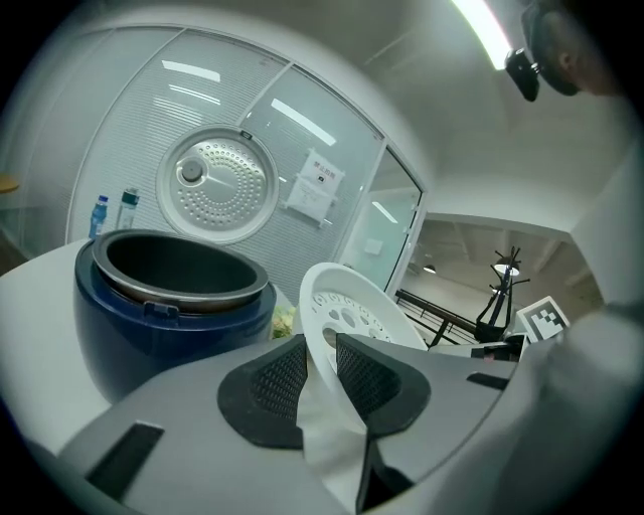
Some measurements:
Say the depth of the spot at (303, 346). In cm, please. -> 9.8
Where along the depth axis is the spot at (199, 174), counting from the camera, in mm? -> 241
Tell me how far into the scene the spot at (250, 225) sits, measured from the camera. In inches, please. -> 13.2
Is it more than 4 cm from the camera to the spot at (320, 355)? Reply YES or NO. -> YES
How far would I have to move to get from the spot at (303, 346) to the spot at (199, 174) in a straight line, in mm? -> 366
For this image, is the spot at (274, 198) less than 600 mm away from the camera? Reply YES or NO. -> YES
